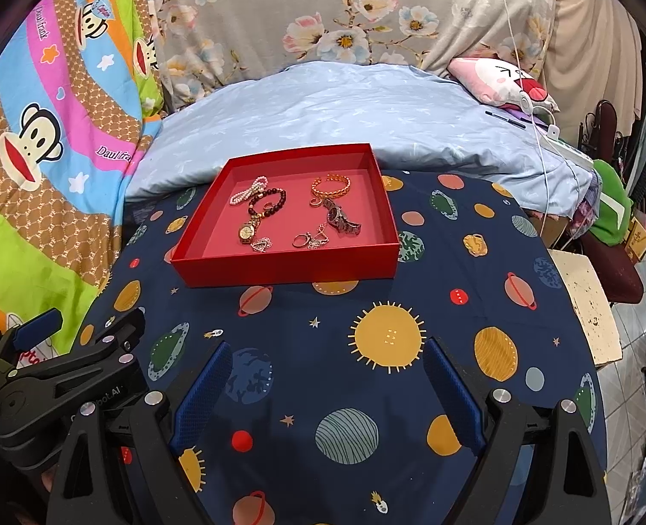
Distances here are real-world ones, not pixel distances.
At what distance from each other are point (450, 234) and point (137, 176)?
24.63 inches

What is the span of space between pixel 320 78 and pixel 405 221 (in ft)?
2.805

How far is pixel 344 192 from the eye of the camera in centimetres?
38.0

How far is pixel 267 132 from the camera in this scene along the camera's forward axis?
0.506 meters

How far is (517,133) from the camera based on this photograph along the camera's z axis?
1.689ft

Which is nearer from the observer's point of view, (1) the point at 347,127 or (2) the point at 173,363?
(2) the point at 173,363

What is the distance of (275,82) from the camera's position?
878 mm

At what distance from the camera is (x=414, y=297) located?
0.253 m

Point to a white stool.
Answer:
(588, 301)

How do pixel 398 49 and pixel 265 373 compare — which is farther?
pixel 398 49

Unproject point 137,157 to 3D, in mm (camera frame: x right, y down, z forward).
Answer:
(-475, -272, 520)

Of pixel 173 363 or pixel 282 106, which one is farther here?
pixel 282 106

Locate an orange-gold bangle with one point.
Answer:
[330,186]

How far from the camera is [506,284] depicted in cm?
24.9

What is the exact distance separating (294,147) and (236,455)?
45.3 cm

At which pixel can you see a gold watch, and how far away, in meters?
(247, 231), 0.330 meters

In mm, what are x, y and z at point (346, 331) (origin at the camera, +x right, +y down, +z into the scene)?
(22, 63, 237)

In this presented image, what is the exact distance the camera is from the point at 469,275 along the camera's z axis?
0.263m

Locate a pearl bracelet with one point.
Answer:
(248, 190)

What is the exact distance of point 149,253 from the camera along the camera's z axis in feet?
1.150

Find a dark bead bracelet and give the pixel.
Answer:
[268,200]

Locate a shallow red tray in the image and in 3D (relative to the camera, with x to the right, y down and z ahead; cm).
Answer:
[285,269], at (-3.8, 0.6, 26.2)

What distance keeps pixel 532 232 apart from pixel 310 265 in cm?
33.1
